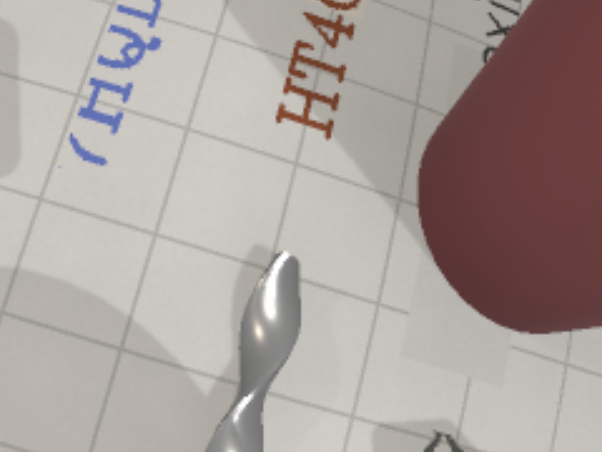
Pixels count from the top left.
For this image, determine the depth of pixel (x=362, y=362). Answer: 13.5cm
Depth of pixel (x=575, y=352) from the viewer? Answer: 14.7cm
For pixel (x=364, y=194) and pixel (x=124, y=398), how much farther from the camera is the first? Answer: 2.2cm
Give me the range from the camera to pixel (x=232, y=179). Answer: 13.8cm
